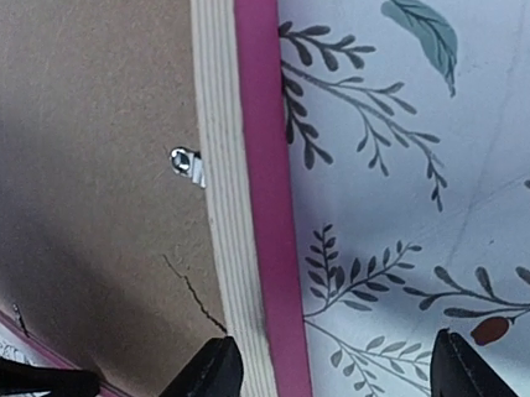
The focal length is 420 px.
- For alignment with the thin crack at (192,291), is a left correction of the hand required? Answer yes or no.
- Yes
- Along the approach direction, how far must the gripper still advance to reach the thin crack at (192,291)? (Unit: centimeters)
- Approx. 3.6 centimeters
